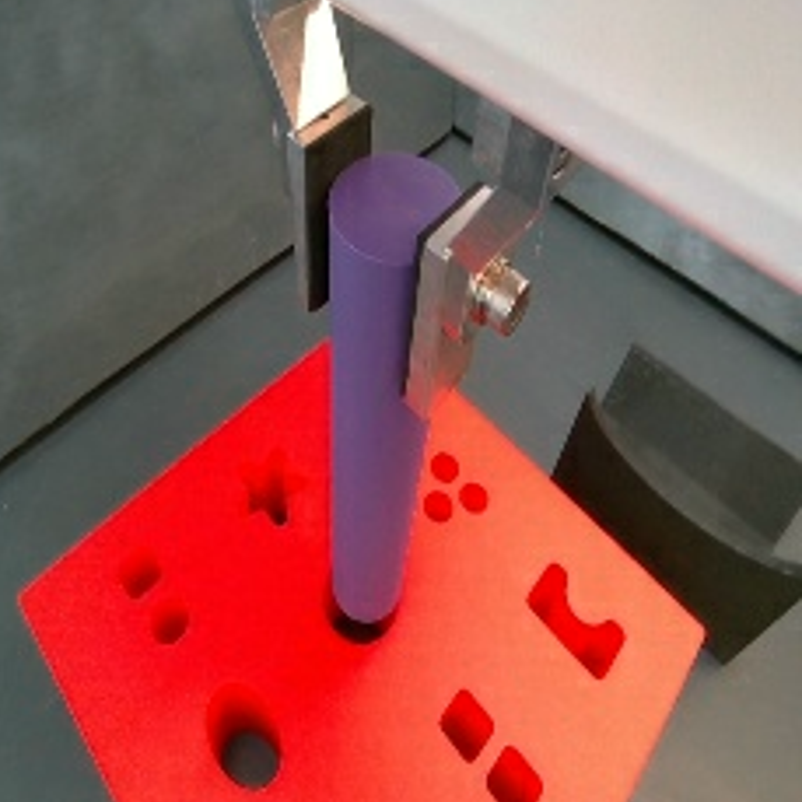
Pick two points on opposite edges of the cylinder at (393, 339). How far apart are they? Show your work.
Actual span ≈ 14.7 cm
Edges: (393, 155), (393, 607)
Span in pixels = 607 − 155 = 452 px
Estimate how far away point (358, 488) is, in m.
0.18
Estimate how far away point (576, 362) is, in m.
0.41
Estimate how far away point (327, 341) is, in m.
0.34
